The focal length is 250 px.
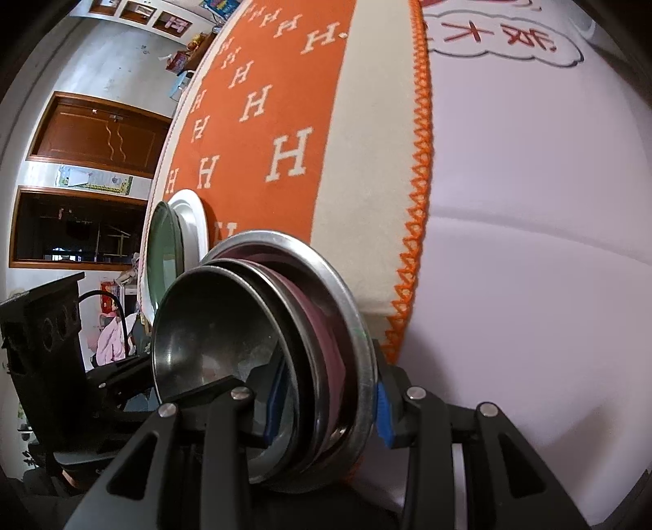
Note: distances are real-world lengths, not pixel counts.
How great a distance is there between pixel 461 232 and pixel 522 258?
3.9cm

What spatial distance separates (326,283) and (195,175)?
0.301 m

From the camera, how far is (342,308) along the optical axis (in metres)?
0.107

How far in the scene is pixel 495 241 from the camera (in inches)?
4.43

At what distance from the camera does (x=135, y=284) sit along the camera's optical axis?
7.068 ft

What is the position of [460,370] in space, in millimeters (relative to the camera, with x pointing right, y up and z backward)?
(76, -51, -121)

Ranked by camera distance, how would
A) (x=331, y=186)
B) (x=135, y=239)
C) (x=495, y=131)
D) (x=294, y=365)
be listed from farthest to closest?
1. (x=135, y=239)
2. (x=331, y=186)
3. (x=495, y=131)
4. (x=294, y=365)

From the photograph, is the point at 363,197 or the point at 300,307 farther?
the point at 363,197

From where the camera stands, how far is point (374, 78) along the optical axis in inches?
5.89

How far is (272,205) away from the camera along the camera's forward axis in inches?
7.99

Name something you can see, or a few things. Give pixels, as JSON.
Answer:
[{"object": "wooden door", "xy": [98, 131]}]

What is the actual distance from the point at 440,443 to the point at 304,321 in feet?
0.211

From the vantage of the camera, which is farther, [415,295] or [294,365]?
[415,295]

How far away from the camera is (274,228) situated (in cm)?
20.0

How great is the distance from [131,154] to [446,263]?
3.683 metres

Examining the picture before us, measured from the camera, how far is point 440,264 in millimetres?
130

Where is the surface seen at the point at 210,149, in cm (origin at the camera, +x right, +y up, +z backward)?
(-15.9, 17.8, -27.7)

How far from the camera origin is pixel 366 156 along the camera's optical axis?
0.510ft
